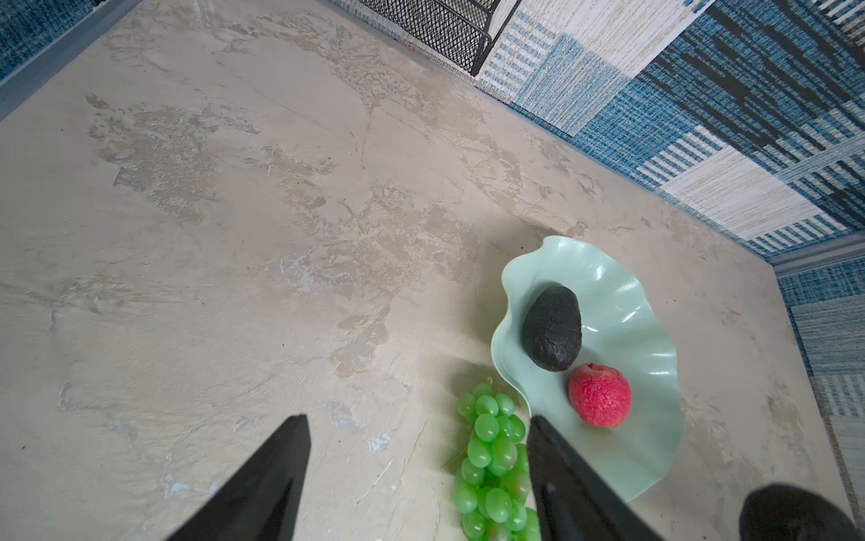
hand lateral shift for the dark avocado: Right by 14.1 cm
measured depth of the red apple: 29.9 cm
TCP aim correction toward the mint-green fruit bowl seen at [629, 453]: Right by 20.9 cm / down by 20.0 cm
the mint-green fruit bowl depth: 29.4 cm
